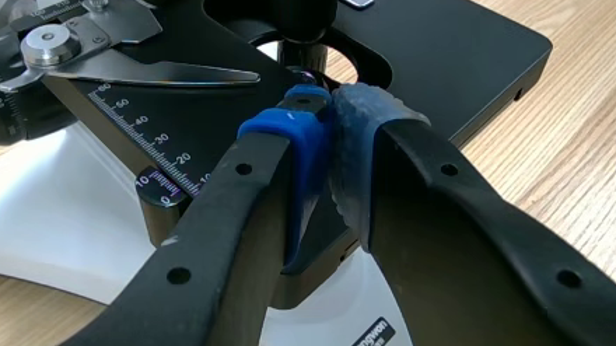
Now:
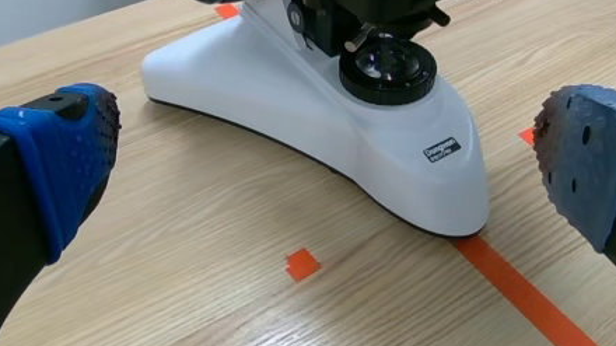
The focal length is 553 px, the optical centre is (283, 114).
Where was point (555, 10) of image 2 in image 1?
hidden
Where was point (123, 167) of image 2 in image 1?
out of view
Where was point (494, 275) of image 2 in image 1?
out of view
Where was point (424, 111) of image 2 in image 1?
[341, 288]
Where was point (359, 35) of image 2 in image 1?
hidden
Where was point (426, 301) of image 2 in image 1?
out of view
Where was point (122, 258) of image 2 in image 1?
out of view
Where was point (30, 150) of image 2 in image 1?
on the gripper
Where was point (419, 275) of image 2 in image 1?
out of view
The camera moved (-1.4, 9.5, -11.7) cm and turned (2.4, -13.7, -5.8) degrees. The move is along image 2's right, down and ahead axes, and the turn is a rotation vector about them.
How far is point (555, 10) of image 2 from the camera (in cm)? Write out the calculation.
Match in image 1: hidden, so can't triangulate
Depth by eye ≈ 56.2 cm
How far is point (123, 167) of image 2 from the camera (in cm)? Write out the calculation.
Match in image 1: out of view, so can't triangulate
Depth by eye ≈ 42.0 cm
